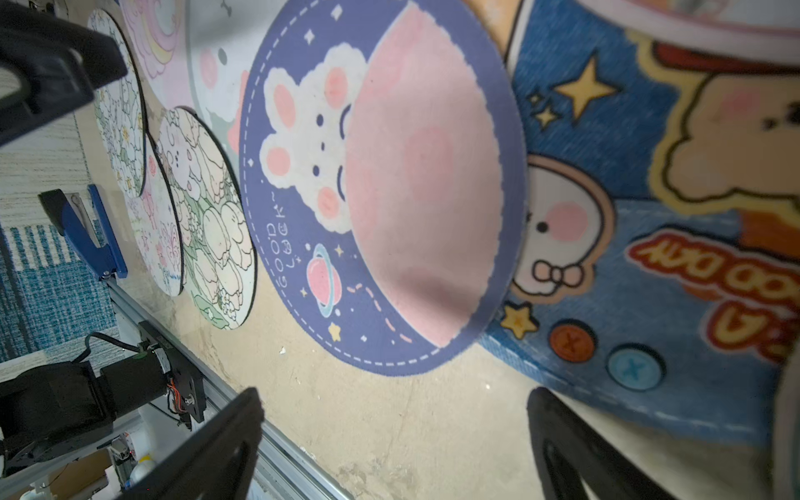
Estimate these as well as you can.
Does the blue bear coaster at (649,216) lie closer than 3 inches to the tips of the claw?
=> No
